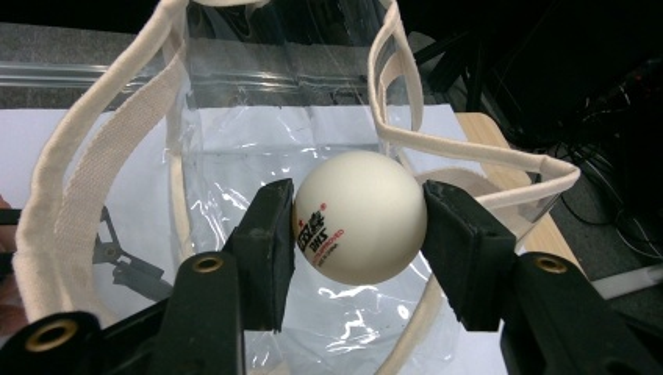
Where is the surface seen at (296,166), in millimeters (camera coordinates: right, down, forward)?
(-36, -21, 351)

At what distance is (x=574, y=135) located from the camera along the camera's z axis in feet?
5.060

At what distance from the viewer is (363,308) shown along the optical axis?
29.9 centimetres

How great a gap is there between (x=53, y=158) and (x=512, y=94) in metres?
1.582

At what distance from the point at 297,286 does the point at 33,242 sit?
0.211 meters

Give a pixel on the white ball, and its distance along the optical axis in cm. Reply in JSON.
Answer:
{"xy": [360, 216], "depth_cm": 8.2}

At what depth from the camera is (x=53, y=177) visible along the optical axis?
112mm

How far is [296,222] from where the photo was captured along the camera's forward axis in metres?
0.092

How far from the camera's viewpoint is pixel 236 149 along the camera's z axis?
0.339 metres

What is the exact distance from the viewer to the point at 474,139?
0.489 m

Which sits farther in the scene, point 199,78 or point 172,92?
point 199,78

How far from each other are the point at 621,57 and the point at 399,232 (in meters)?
1.433

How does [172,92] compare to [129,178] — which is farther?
[129,178]

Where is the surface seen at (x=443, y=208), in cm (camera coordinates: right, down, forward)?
(2.8, 0.5, 8.3)

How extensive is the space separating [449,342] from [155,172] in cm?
30.5

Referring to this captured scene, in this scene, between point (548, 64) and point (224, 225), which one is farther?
point (548, 64)

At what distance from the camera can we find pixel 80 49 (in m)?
1.177

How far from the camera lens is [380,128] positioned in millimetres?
185
